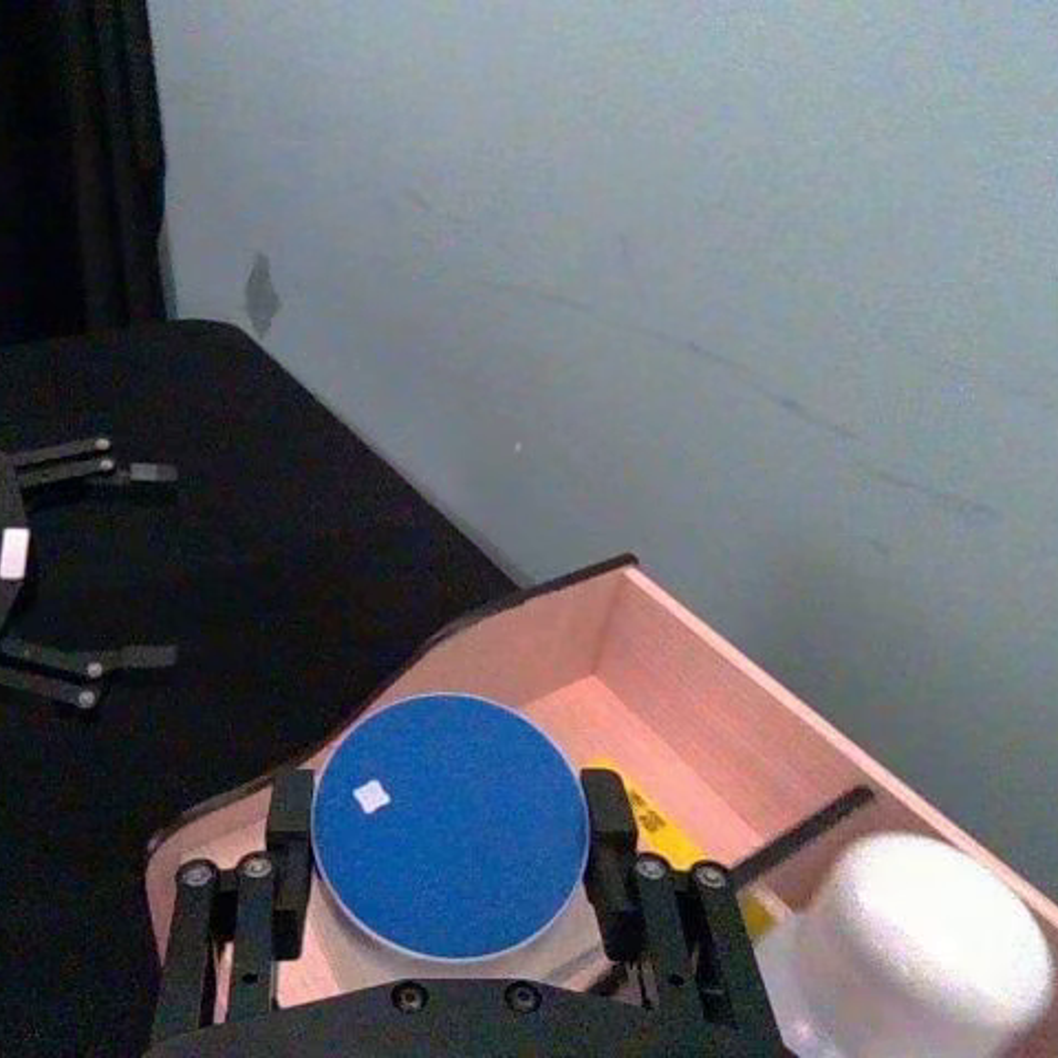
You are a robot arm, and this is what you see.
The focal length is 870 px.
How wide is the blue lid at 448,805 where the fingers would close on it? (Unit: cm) About 5 cm
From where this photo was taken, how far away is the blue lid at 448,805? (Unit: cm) About 15 cm
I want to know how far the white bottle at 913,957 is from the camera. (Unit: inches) About 6 in
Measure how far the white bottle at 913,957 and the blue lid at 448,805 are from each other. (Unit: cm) About 8 cm
